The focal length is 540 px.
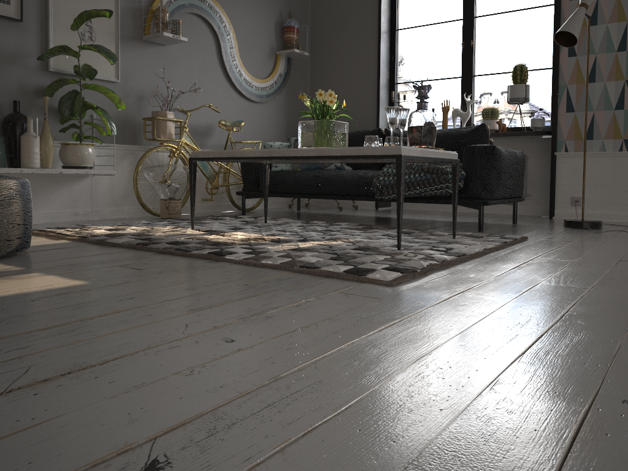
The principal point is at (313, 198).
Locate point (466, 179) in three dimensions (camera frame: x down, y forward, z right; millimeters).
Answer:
(-125, 3693, 1037)

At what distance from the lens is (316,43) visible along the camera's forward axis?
6364 millimetres

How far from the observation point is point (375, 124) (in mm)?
5939

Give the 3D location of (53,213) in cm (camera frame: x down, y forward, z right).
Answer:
(11, 395, -190)

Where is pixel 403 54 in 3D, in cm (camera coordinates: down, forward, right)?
(-1044, 3947, 654)

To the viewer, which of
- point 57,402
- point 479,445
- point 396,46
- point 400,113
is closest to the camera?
point 479,445

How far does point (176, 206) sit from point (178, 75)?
1.31m

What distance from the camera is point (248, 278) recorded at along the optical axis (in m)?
1.91

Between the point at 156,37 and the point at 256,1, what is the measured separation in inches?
61.6

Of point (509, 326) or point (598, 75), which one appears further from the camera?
point (598, 75)

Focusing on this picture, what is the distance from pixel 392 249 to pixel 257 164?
2473mm

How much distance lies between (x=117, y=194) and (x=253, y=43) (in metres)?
2.24

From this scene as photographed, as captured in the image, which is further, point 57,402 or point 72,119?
point 72,119

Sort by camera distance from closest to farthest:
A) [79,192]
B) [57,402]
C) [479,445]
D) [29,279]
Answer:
1. [479,445]
2. [57,402]
3. [29,279]
4. [79,192]

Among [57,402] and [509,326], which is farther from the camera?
[509,326]

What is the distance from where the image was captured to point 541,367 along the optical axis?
1.05 m

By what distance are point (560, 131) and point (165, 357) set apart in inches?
182

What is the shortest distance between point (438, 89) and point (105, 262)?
37.9 meters

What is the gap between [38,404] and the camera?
853mm

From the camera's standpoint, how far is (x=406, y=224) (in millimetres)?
4162

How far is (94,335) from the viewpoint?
4.01ft

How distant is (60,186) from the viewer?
4.00 metres

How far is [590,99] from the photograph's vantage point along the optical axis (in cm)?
470
